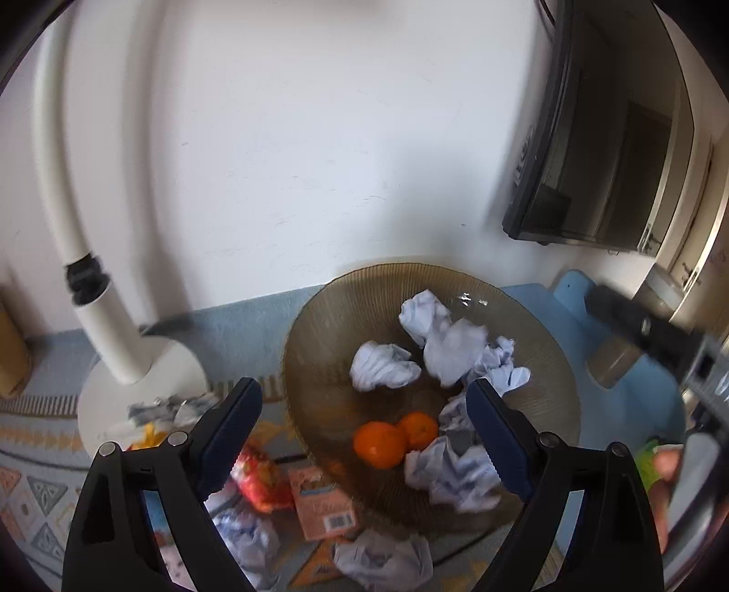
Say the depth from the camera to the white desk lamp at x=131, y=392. 18.6 cm.
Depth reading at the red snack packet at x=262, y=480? Close to 14.7 cm.
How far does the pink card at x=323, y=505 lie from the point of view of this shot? That's 15.7 cm.
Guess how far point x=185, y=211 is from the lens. Close to 20.3 cm.
